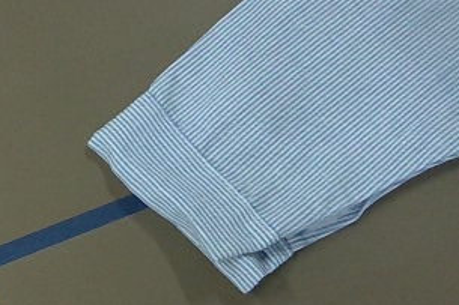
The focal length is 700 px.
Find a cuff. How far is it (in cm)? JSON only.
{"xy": [145, 147], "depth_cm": 36.6}
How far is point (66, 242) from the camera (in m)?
0.359
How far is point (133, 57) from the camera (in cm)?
38.7
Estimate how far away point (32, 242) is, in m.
0.359
